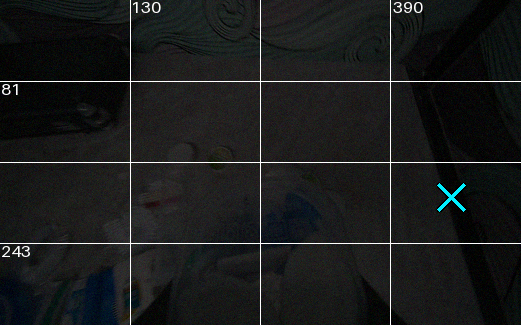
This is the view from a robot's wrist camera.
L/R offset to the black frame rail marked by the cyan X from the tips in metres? Something like 0.324 meters right.
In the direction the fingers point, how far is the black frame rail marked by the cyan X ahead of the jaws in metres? That'd be 0.201 meters.
